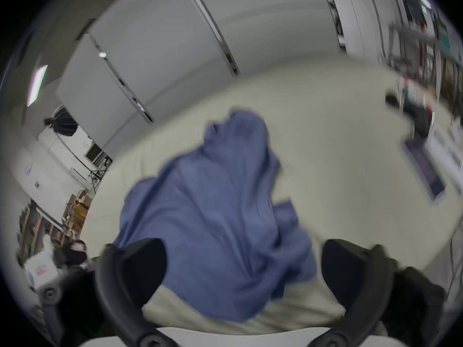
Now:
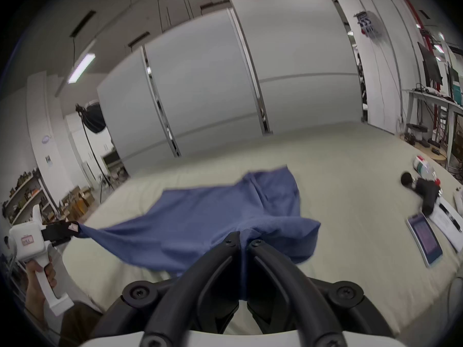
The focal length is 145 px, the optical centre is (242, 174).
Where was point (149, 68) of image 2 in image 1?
[102, 53]
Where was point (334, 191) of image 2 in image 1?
[309, 110]
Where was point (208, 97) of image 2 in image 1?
[167, 55]
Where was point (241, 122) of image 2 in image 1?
[208, 70]
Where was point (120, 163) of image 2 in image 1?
[103, 153]
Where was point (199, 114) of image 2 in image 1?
[162, 74]
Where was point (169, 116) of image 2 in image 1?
[133, 87]
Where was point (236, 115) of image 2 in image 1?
[201, 64]
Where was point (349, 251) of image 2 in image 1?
[334, 170]
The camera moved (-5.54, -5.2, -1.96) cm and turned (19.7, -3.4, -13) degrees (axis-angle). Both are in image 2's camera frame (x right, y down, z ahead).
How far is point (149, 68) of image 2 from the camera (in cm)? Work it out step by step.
Same point in image 1: (102, 53)
Lens distortion: too large to triangulate
Estimated depth ≈ 108.6 cm
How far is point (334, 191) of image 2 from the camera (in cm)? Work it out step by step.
Same point in image 1: (309, 110)
Lens distortion: too large to triangulate
Estimated depth ≈ 37.1 cm
